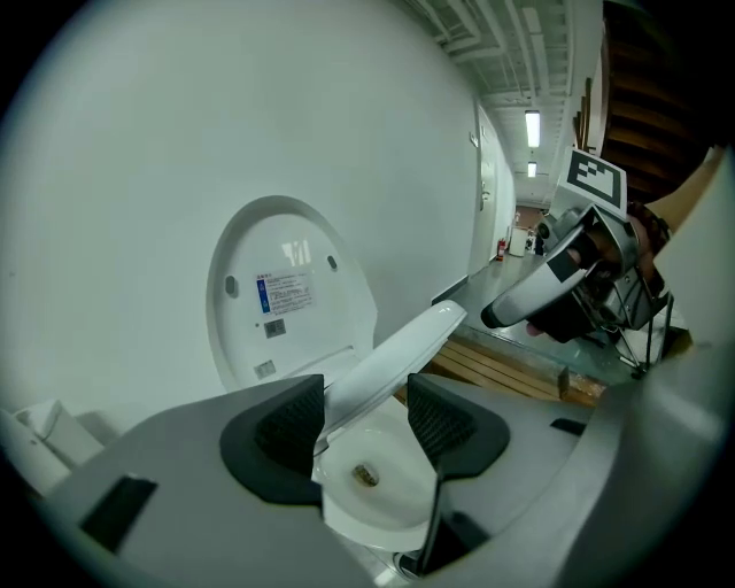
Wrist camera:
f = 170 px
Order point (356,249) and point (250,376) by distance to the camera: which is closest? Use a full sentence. In the comparison between point (356,249) and point (250,376), the closer to the camera is point (250,376).
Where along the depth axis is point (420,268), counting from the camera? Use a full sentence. The distance between the lens and point (420,268) is 103.0 centimeters.
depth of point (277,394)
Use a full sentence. The z-distance from the camera to point (277,394) is 5.9 centimeters.
